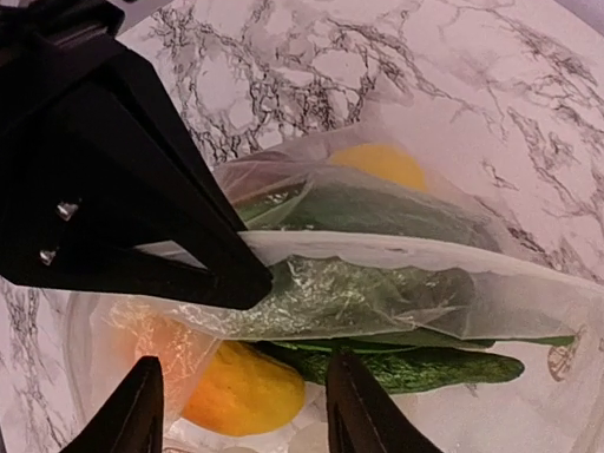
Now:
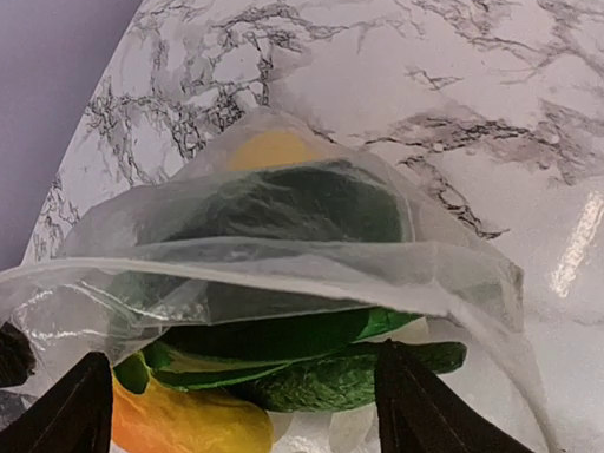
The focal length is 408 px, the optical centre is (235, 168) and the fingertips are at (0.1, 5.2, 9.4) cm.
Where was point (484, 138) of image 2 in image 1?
[513, 239]
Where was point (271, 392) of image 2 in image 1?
[317, 364]
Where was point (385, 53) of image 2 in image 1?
[471, 136]
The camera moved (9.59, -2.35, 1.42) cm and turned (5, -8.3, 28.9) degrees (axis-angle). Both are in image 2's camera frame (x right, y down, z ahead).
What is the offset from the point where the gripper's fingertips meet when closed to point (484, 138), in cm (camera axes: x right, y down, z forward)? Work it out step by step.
Match in image 1: (513, 239)
Lens distortion: too large to triangulate
Depth ≈ 18.8 cm
Right of the camera ≈ 13.2 cm
Down from the camera ≈ -1.6 cm
From the fingertips = (right, down, depth) − fingertips = (13.2, -1.6, 18.8) − (0.1, 5.2, 9.4) = (13.1, -6.8, 9.4) cm
Between the fingers? no
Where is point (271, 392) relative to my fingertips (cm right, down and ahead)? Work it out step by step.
Match in image 1: (317, 364)
Lens distortion: large, but it has little effect on this depth
Corrected for the turn = (317, 364) rotated by (-5, 8.3, -28.9) degrees = (488, 334)
Parallax in x = 488 − 271 = 217 px
Pixels from centre = 488 − 235 = 253 px
Depth = (focal length × move right − pixels from centre × move ahead) / parallax = (408 × 9.59 − 253 × 1.42) / 217 = (3912.72 − 359.26) / 217 = 3553.46 / 217 = 16.4 cm
Right of the camera ≈ 1.6 cm
Down from the camera ≈ 10.1 cm
From the fingertips = (right, down, depth) − fingertips = (1.6, 10.1, 16.4) − (0.1, 5.2, 9.4) = (1.5, 4.9, 7.0) cm
Between the fingers? no
